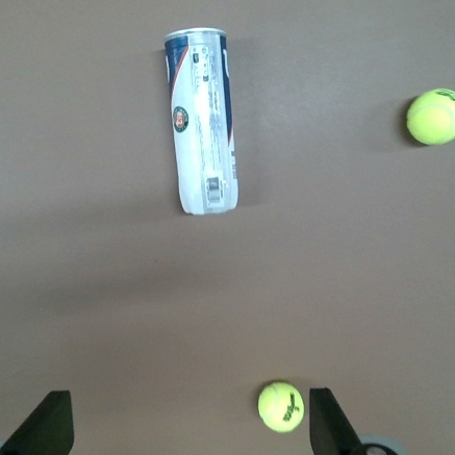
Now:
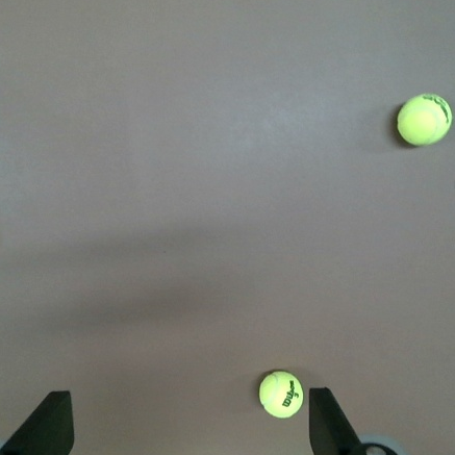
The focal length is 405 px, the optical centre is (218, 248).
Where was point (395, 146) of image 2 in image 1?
[404, 144]
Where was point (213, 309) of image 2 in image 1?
[209, 320]
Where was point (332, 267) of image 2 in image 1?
[335, 274]
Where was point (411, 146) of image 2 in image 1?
[422, 145]
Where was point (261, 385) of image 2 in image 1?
[260, 397]
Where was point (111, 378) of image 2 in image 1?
[103, 391]
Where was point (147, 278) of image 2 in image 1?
[137, 288]
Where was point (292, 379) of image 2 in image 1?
[292, 391]
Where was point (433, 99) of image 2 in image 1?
[448, 95]
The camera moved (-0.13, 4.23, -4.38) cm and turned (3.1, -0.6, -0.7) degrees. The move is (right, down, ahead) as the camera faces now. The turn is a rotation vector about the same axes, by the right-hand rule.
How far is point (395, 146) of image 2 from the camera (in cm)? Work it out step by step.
Same point in image 1: (404, 144)
Lens distortion: small
Corrected for the turn = (404, 144) rotated by (-3.1, 0.6, 0.7) degrees = (408, 169)
Shift in y = 169 − 146 = 23 px
Pixels from centre = 169 − 248 = -79 px
Depth = (focal length × move down − pixels from centre × move ahead) ÷ shift = (405 × 4.23 − (-79) × (-4.38)) ÷ 23 = (1713.15 − 346.02) ÷ 23 = 1367.13 ÷ 23 = 59.4 cm
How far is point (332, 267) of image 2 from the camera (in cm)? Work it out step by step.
Same point in image 1: (335, 274)
Lens distortion: small
Corrected for the turn = (335, 274) rotated by (-3.1, 0.6, 0.7) degrees = (340, 298)
Shift in y = 298 − 267 = 31 px
Pixels from centre = 298 − 248 = 50 px
Depth = (focal length × move down − pixels from centre × move ahead) ÷ shift = (405 × 4.23 − 50 × (-4.38)) ÷ 31 = (1713.15 − (-219)) ÷ 31 = 1932.15 ÷ 31 = 62.3 cm
